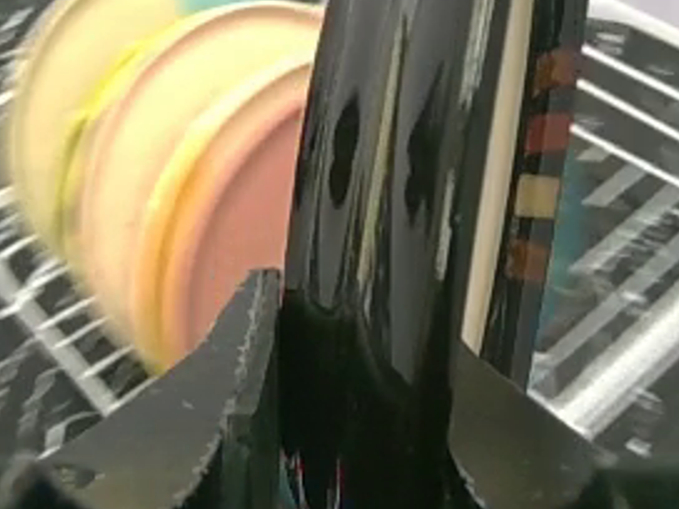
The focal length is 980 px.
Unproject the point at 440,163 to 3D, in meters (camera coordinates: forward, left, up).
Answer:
(0.107, -0.011, 0.010)

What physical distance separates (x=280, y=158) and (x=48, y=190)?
147 millimetres

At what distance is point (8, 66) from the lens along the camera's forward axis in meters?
0.822

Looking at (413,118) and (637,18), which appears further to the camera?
(637,18)

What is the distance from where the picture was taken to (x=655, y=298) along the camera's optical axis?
0.598m

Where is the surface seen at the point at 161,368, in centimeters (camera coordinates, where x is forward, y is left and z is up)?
(45.1, 8.1, -5.1)

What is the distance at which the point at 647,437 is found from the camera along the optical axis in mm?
536

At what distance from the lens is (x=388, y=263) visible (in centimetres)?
11.2

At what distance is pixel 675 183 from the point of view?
659mm

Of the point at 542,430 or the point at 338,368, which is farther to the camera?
the point at 338,368

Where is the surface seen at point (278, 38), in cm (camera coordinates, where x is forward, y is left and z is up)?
(49.6, 3.1, 11.1)

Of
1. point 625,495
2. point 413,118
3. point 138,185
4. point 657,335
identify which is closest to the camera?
point 625,495

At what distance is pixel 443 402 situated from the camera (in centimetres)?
9.5

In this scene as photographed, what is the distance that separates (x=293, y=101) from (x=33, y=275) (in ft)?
1.002

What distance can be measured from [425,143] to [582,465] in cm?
4.3

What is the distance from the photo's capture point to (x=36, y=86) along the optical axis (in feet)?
1.701

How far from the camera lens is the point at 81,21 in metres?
0.519

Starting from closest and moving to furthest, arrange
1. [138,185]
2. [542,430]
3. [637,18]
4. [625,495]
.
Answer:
[625,495], [542,430], [138,185], [637,18]

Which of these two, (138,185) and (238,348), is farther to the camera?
(138,185)

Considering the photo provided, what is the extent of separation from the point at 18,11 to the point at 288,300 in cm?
82.4

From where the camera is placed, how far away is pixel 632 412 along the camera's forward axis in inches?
21.50

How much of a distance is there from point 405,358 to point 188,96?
387 millimetres
